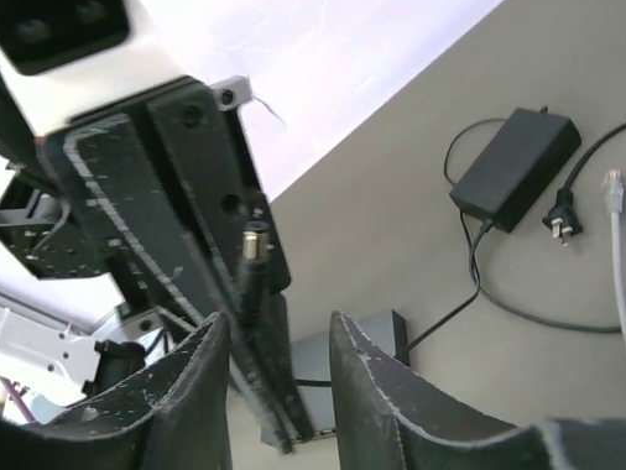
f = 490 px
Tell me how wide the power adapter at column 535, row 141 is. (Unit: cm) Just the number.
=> 6.4
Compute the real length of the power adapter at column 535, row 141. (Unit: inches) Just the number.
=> 4.4
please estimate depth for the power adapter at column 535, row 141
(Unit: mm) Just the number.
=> 421
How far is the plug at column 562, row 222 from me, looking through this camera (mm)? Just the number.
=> 387
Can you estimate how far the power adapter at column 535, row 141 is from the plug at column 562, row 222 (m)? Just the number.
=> 0.080
